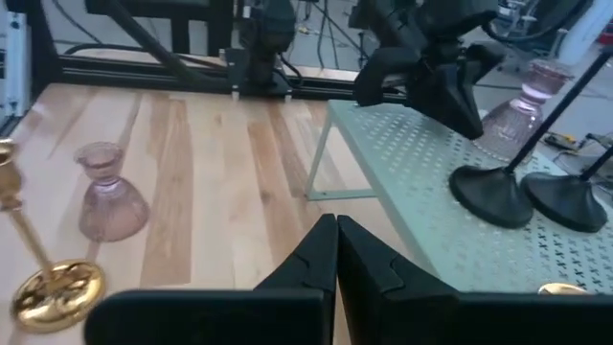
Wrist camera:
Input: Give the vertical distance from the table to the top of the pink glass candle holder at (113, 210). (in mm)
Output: about 90 mm
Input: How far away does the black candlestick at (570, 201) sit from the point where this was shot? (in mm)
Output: about 257 mm
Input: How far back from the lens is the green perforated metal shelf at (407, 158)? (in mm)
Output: about 284 mm
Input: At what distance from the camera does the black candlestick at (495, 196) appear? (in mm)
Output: about 241 mm
